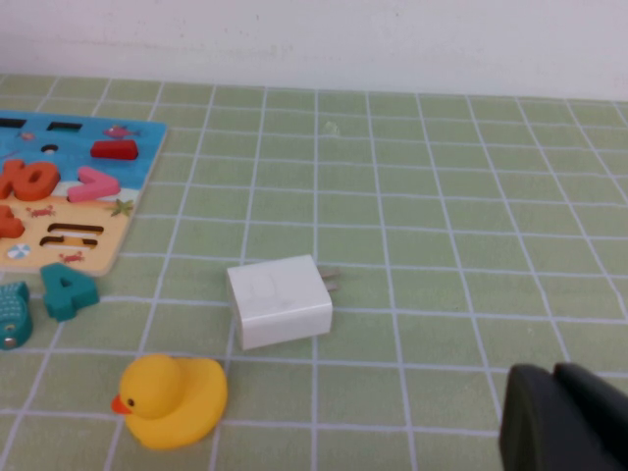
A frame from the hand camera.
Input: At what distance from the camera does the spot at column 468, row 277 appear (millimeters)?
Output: 412 millimeters
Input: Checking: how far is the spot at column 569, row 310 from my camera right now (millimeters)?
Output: 397 millimeters
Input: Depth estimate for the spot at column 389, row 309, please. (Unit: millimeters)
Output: 384 millimeters
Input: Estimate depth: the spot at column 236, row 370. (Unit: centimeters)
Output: 34.2 centimeters
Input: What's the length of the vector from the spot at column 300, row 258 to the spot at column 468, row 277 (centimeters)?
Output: 12.3 centimeters
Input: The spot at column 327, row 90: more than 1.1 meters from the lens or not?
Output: no
